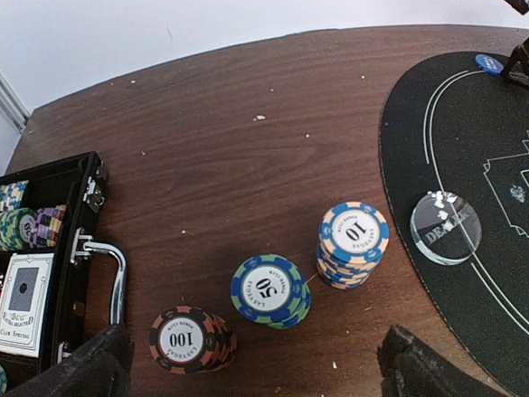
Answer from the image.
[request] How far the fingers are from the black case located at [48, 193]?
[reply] 290 mm.
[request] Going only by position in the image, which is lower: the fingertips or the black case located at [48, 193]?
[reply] The fingertips.
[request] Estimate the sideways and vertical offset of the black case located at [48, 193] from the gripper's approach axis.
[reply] Left: 221 mm, then down: 32 mm.
